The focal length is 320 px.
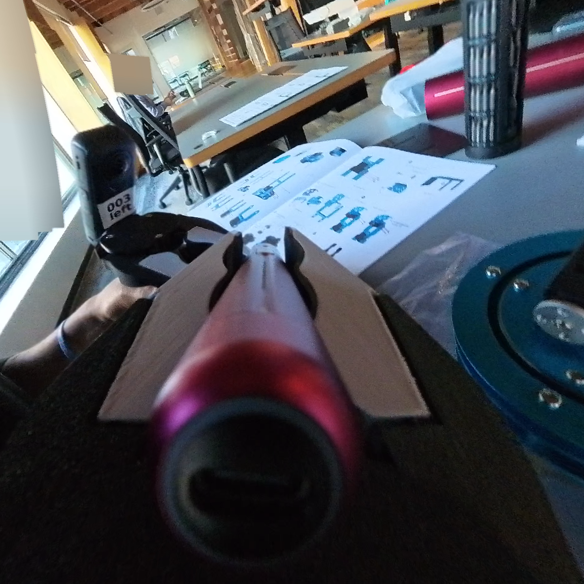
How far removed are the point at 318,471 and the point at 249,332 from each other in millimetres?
24

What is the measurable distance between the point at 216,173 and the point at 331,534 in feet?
5.385

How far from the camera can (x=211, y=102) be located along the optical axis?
170.6 centimetres

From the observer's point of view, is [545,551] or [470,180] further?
[470,180]

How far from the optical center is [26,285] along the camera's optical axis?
1.921 metres

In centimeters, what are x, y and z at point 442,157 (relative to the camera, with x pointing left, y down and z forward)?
(-19.6, -18.0, 42.3)

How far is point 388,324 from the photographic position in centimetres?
8.8

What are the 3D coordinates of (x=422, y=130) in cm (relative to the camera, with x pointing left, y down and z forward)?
(-20.2, -25.6, 49.8)

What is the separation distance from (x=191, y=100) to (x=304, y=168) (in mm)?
2253

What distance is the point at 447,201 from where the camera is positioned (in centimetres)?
35.8

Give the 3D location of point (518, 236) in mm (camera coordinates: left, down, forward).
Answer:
(-194, -50, 290)

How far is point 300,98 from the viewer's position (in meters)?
0.951

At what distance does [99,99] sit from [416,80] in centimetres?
536.6

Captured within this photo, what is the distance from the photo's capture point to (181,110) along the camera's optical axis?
6.643 feet

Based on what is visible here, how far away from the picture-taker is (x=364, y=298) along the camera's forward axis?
9.6cm

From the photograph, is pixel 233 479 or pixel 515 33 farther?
pixel 515 33

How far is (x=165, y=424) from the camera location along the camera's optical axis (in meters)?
0.050

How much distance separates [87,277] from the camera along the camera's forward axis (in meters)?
2.463

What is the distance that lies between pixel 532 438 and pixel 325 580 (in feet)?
0.469

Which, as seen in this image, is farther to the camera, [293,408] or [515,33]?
[515,33]

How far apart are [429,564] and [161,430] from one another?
4.1cm
